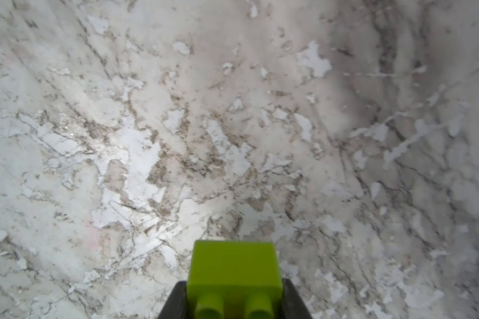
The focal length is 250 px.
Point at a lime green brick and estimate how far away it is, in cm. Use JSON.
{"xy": [233, 284], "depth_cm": 7.9}
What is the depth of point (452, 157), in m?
0.129
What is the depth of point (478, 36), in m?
0.111
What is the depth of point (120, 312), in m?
0.142
